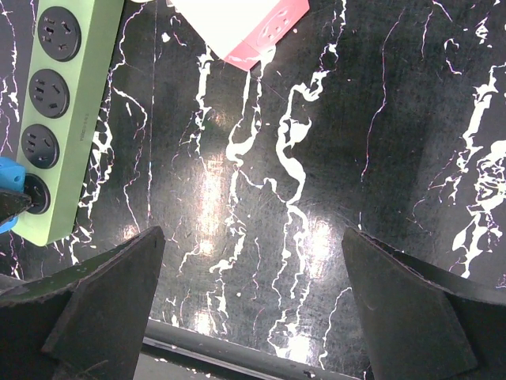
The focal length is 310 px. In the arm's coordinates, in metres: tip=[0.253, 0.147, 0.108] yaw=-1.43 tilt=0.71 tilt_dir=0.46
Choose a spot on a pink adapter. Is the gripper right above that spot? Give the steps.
Pink adapter: pixel (239, 29)
Spot straight below the gripper: (286, 194)
Error right in the image ≈ -0.015 m
Error up in the image ≈ 0.101 m
Image right, in the arm's axes = (cos(yaw), sin(yaw)) = (cos(-1.43), sin(-1.43)) = (0.140, -0.990)
Image up, in the arm's axes = (-sin(yaw), cos(yaw)) = (0.990, 0.140)
Move = error right × image right + error up × image up = -0.015 × (0.140, -0.990) + 0.101 × (0.990, 0.140) = (0.098, 0.029) m
Goal = tip + move = (0.253, 0.147) + (0.098, 0.029) = (0.351, 0.176) m
Distance to move = √(0.098² + 0.029²) = 0.102 m
Lined up (within 0.02 m)? 0.102 ≥ 0.02, so no
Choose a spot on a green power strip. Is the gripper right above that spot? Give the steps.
Green power strip: pixel (83, 73)
Spot straight below the gripper: (286, 194)
Error right in the image ≈ -0.150 m
Error up in the image ≈ 0.093 m
Image right, in the arm's axes = (cos(yaw), sin(yaw)) = (cos(-1.43), sin(-1.43)) = (0.140, -0.990)
Image up, in the arm's axes = (-sin(yaw), cos(yaw)) = (0.990, 0.140)
Move = error right × image right + error up × image up = -0.150 × (0.140, -0.990) + 0.093 × (0.990, 0.140) = (0.071, 0.162) m
Goal = tip + move = (0.253, 0.147) + (0.071, 0.162) = (0.324, 0.309) m
Distance to move = √(0.071² + 0.162²) = 0.177 m
Lined up (within 0.02 m)? 0.177 ≥ 0.02, so no
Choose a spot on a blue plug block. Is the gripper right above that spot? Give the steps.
Blue plug block: pixel (13, 173)
Spot straight below the gripper: (286, 194)
Error right in the image ≈ -0.208 m
Error up in the image ≈ 0.018 m
Image right, in the arm's axes = (cos(yaw), sin(yaw)) = (cos(-1.43), sin(-1.43)) = (0.140, -0.990)
Image up, in the arm's axes = (-sin(yaw), cos(yaw)) = (0.990, 0.140)
Move = error right × image right + error up × image up = -0.208 × (0.140, -0.990) + 0.018 × (0.990, 0.140) = (-0.011, 0.208) m
Goal = tip + move = (0.253, 0.147) + (-0.011, 0.208) = (0.242, 0.355) m
Distance to move = √((-0.011)² + 0.208²) = 0.208 m
Lined up (within 0.02 m)? 0.208 ≥ 0.02, so no
